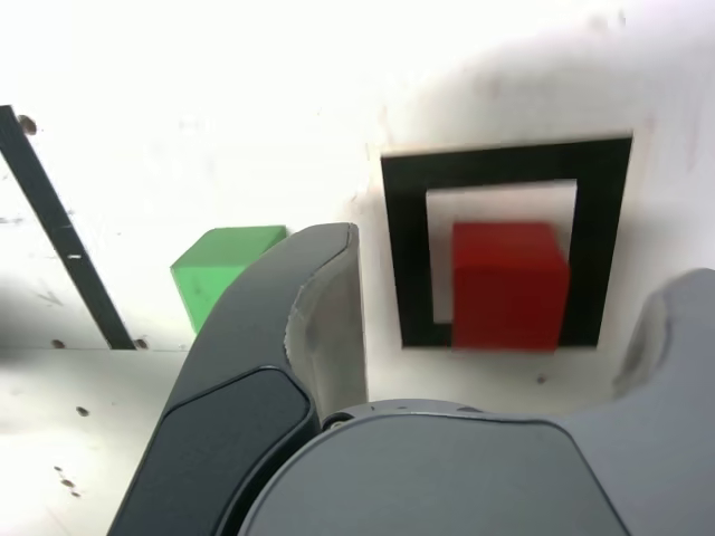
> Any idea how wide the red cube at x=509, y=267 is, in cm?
4.1 cm.
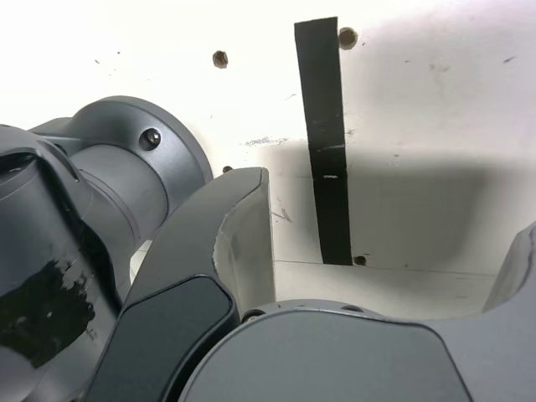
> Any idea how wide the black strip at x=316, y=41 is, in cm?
1.9 cm.
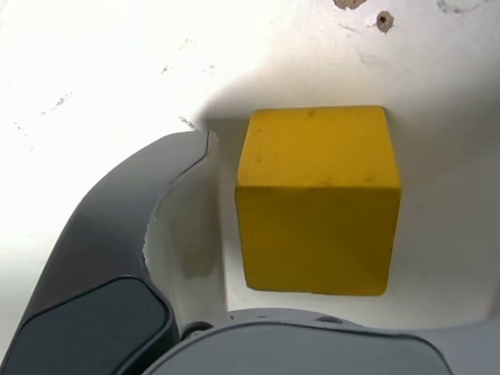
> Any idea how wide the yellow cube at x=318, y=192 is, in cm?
3.9 cm.
